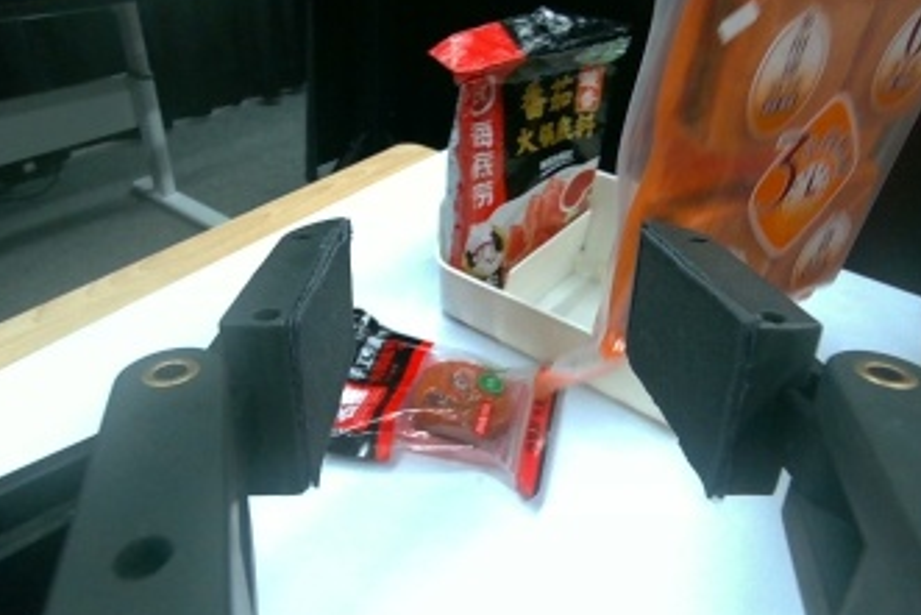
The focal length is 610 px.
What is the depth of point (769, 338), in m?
0.064
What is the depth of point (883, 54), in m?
0.221
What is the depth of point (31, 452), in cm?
33.4
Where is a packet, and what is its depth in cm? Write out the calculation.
Pixel: (527, 65)
Opposite edges: (471, 273), (538, 8)
Size in pixels = sqrt((538 - 471)**2 + (273 - 8)**2) = 273 px
Actual size ~ 17.7 cm
Distance = focal length * actual size / size in pixels = 610 * 17.7 / 273 = 39.5 cm
